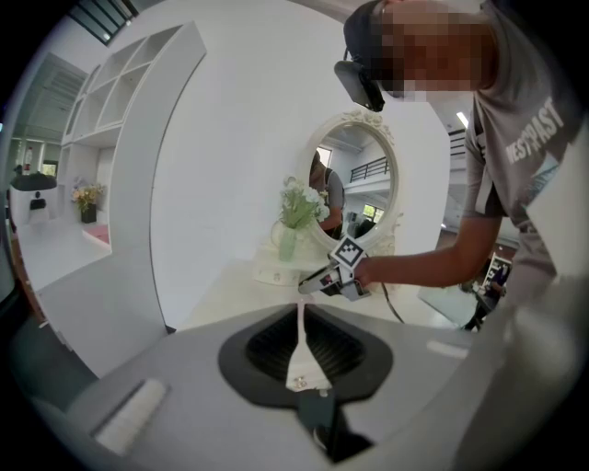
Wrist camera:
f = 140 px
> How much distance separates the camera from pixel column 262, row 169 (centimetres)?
The depth is 52.8 cm.
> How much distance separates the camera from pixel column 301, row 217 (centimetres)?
The depth is 48.7 cm.
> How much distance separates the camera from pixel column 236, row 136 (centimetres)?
The depth is 48.7 cm.
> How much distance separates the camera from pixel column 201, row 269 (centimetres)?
The depth is 57.9 cm.
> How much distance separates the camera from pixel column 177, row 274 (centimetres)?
The depth is 56.5 cm.
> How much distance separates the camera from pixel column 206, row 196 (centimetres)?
The depth is 52.5 cm.
